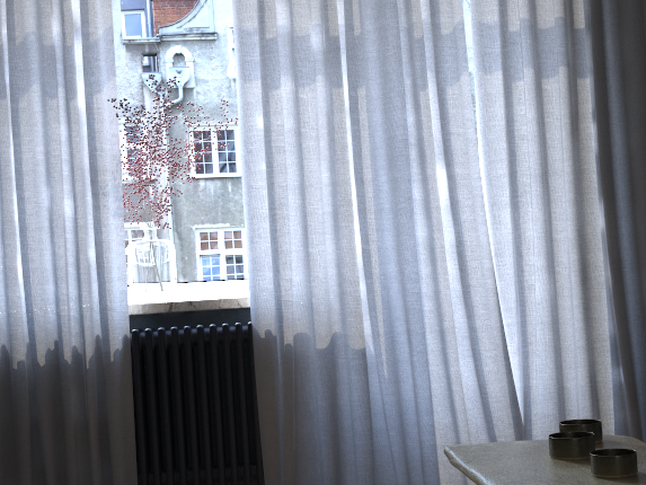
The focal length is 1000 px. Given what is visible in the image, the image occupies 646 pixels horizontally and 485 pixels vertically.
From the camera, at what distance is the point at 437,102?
370 cm

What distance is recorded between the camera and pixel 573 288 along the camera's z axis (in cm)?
374

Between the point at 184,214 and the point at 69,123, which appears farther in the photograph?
the point at 184,214

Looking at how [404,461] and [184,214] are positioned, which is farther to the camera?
[184,214]

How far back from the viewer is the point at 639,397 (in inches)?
146

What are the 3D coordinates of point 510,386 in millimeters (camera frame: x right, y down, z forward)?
(695, 534, 3663)

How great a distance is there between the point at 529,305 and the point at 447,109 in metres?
0.78

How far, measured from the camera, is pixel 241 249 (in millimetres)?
4049

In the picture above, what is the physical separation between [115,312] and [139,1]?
1.30 m

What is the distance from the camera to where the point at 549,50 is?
3.74m

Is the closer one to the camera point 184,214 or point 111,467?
point 111,467

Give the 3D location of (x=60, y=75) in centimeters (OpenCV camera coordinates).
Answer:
(-93, -59, 365)

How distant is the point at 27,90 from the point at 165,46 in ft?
2.16

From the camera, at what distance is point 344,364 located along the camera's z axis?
3654mm

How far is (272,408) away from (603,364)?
4.09 feet

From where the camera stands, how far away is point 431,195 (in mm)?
3641

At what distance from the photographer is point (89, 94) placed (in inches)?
142

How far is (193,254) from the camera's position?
4.04m

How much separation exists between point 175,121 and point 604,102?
168 centimetres

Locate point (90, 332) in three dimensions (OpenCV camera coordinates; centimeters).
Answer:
(-82, 32, 357)

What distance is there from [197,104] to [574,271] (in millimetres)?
1630
